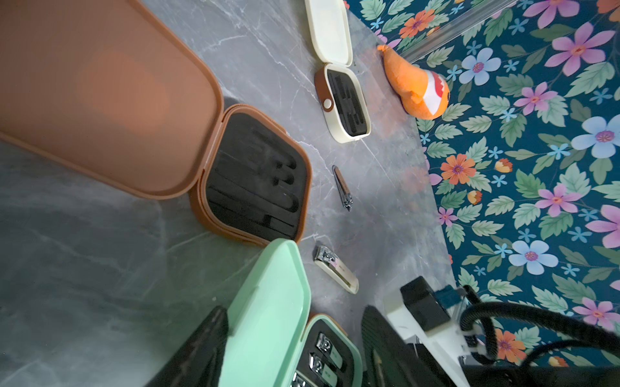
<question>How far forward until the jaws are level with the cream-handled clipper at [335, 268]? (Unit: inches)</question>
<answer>Looks like 4.6 in.</answer>
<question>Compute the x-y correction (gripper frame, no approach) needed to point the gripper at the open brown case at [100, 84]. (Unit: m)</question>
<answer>Move 0.107 m to the left and 0.085 m up.</answer>
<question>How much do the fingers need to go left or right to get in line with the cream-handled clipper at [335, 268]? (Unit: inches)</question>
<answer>It comes to 1.5 in to the right.</answer>
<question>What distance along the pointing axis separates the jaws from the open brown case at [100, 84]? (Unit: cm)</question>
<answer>6.7 cm more.</answer>
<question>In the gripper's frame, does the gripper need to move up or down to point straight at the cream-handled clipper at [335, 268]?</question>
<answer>Move the gripper down.</answer>
